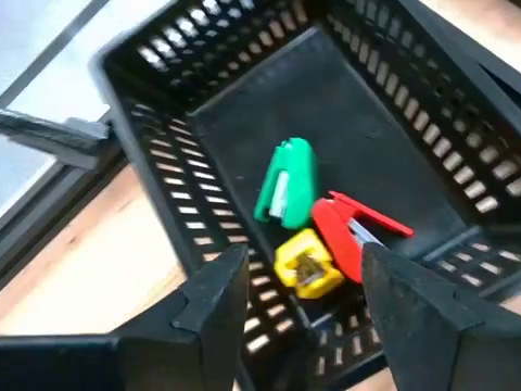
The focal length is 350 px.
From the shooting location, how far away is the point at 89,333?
0.18 meters

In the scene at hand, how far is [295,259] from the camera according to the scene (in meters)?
0.14

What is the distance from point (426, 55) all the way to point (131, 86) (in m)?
0.12

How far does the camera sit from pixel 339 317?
5.86 inches

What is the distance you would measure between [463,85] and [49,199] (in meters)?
0.20

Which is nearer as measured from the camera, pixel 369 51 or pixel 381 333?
pixel 381 333

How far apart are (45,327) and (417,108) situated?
21.3 cm

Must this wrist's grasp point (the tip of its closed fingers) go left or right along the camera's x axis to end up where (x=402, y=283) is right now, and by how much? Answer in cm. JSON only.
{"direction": "right", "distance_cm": 1.7}

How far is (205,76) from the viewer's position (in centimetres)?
18.0

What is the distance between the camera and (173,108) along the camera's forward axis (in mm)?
180

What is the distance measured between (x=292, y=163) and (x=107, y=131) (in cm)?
9.4

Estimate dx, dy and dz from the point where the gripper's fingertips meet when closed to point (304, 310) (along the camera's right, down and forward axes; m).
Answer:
(0.005, 0.032, 0.047)

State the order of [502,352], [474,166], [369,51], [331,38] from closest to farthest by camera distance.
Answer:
[502,352]
[474,166]
[369,51]
[331,38]

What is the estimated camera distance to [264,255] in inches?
6.44

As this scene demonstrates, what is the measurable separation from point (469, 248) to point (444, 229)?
13 mm

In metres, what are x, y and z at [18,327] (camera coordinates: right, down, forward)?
(-0.132, 0.072, 0.195)

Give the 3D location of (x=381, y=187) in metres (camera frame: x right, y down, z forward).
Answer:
(0.054, -0.004, 0.155)

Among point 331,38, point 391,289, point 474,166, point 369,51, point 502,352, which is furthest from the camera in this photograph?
point 331,38

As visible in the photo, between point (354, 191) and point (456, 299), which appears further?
point (354, 191)

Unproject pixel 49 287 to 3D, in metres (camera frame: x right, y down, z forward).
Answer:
(-0.114, 0.049, 0.192)

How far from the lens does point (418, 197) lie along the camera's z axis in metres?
0.15

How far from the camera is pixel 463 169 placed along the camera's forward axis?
136mm

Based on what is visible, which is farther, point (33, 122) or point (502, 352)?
point (33, 122)

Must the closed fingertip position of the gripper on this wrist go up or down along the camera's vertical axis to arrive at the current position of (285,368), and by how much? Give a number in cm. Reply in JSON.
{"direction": "down", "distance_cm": 4.0}

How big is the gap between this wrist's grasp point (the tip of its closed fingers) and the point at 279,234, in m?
0.06

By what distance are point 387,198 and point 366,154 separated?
23mm

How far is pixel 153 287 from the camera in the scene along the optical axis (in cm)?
17.5
